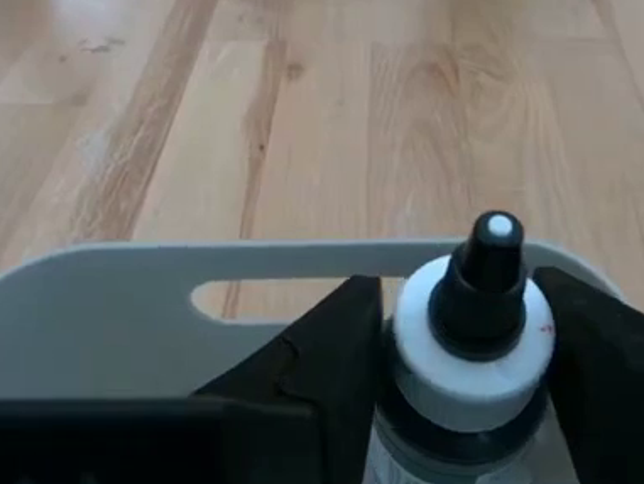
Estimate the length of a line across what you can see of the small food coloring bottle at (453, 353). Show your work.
Actual size ≈ 2.6 cm
Edges: (385, 344), (546, 367)
Apparent size = √((546 - 385)² + (367 - 344)²) = 163 px
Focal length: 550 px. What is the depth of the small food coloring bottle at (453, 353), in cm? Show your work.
Distance = focal length × actual size / apparent size = 550 × 2.6 / 163 = 8.8 cm
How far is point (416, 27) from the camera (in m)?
0.32
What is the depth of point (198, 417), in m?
0.04
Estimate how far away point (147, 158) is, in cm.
24.5
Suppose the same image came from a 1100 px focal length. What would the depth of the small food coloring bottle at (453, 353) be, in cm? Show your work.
Distance = focal length × actual size / apparent size = 1100 × 2.6 / 163 = 17.5 cm
